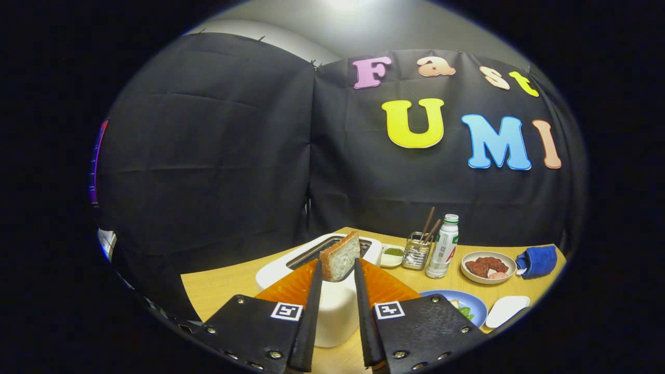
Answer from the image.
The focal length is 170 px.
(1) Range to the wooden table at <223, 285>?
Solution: 0.278 meters or so.
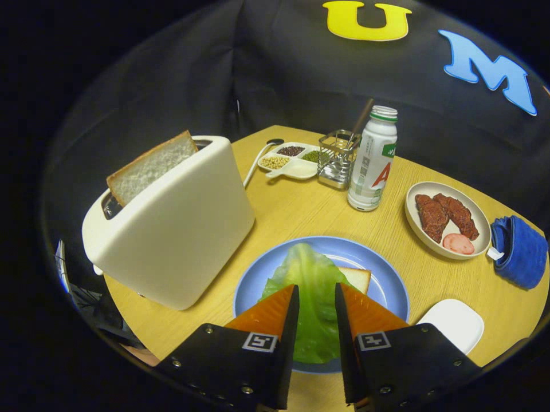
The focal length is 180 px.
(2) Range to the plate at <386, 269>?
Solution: 0.181 meters or so.
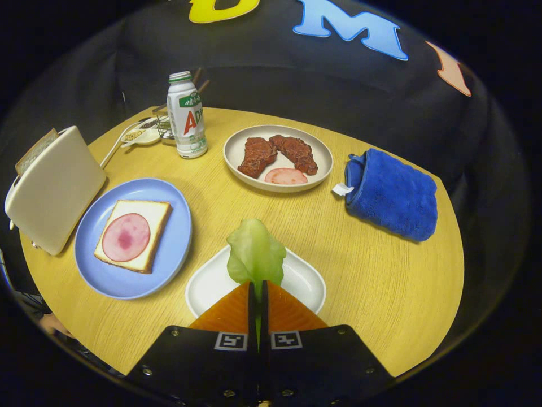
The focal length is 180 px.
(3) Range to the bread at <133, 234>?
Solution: 0.184 meters or so.
